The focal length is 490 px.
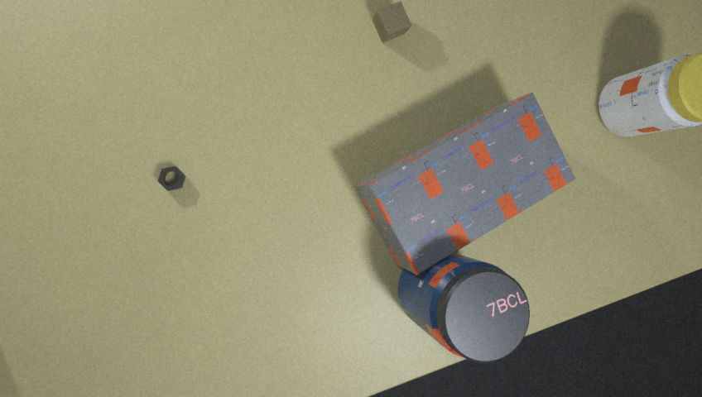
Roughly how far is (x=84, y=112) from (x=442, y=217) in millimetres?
314

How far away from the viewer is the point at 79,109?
412 millimetres

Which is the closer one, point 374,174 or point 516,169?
point 516,169

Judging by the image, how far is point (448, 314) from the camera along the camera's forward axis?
350 mm

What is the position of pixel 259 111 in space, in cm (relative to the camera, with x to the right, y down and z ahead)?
(-8.2, -7.9, 43.9)

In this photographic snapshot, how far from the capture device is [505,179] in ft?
1.345

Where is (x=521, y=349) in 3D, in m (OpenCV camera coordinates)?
(0.426, 0.379, 1.219)

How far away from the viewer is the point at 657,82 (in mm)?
420

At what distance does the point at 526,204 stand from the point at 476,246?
0.080 meters

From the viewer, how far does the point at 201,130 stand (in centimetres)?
43.0

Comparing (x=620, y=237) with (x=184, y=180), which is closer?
(x=184, y=180)

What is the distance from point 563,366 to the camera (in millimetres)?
1240

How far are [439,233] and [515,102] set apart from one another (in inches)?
5.11

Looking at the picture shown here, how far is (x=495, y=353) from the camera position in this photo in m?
0.357

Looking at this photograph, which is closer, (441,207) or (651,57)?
(441,207)

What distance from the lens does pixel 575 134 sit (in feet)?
1.623

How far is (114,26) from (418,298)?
34.5 cm
